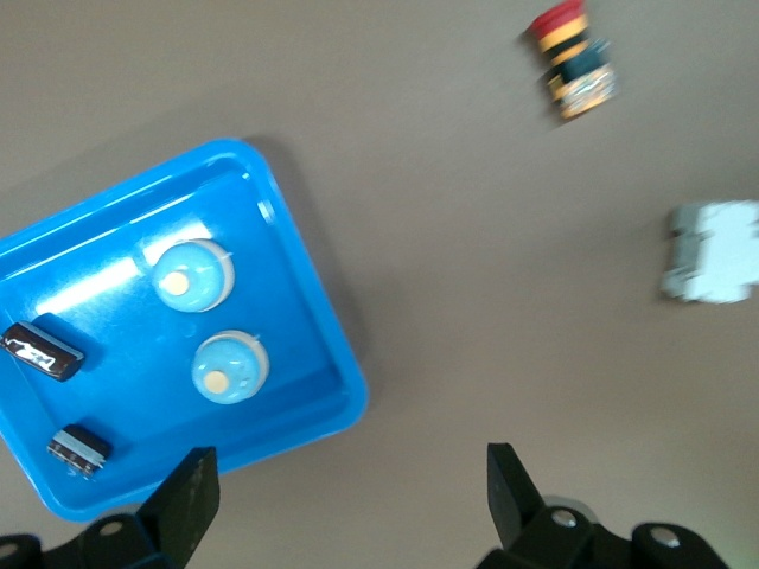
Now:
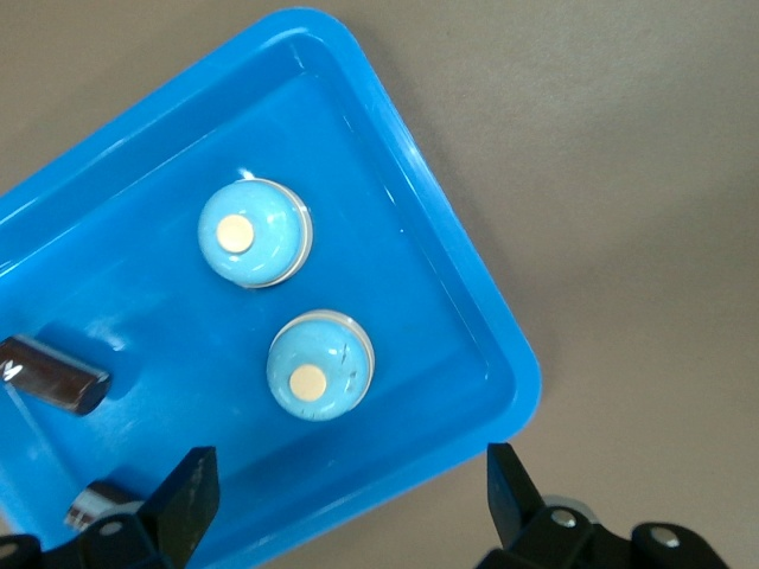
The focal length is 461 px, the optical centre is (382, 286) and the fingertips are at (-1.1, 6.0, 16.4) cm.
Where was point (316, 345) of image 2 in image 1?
[224, 358]
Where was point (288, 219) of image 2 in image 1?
[215, 271]
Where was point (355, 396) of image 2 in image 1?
[248, 392]
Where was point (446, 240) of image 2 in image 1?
[312, 301]
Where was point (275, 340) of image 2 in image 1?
[199, 349]
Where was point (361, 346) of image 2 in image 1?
[256, 360]
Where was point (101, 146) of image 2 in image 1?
[82, 212]
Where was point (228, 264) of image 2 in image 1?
[171, 300]
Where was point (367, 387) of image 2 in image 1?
[258, 385]
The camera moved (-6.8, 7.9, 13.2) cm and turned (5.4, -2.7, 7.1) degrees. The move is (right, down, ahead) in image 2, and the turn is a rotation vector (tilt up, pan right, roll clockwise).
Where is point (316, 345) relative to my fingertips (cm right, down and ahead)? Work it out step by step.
In image 1: (224, 358)
Lens distortion: small
Without the rotation = (224, 358) rotated by (-5.4, 2.7, -7.1) degrees = (258, 420)
Disparity in y = 420 - 345 = 75 px
Pixels from centre = 420 - 286 = 134 px
Depth = (focal length * move down - pixels from centre * move ahead) / disparity = (461 * 7.9 - 134 * 13.2) / 75 = (3641.9 - 1768.8) / 75 = 1873.1 / 75 = 25.0 cm
Right of the camera = (x - centre x) * depth / focal length = (316 - 382) * 25.0 / 461 = -3.6 cm
Down from the camera = (y - centre y) * depth / focal length = (345 - 286) * 25.0 / 461 = 3.2 cm
Offset = (right, down, depth) - fingertips = (-3.6, 3.2, 25.0) - (-1.1, 6.0, 16.4) = (-2.5, -2.8, 8.6) cm
Would closing now pinch that exact spot? no
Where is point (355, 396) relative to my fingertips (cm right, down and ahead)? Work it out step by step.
In image 1: (248, 392)
Lens distortion: small
Without the rotation = (248, 392) rotated by (-5.4, 2.7, -7.1) degrees = (285, 452)
Disparity in x = 285 - 355 = -70 px
Pixels from centre = 285 - 382 = -97 px
Depth = (focal length * move right - pixels from centre * move ahead) / disparity = (461 * (-6.8) - (-97) * 13.2) / (-70) = (-3134.8 - (-1280.4)) / (-70) = -1854.4 / (-70) = 26.5 cm
Right of the camera = (x - centre x) * depth / focal length = (355 - 382) * 26.5 / 461 = -1.6 cm
Down from the camera = (y - centre y) * depth / focal length = (396 - 286) * 26.5 / 461 = 6.3 cm
Offset = (right, down, depth) - fingertips = (-1.6, 6.3, 26.5) - (-1.1, 6.0, 16.4) = (-0.5, 0.3, 10.1) cm
Would closing now pinch that exact spot? no
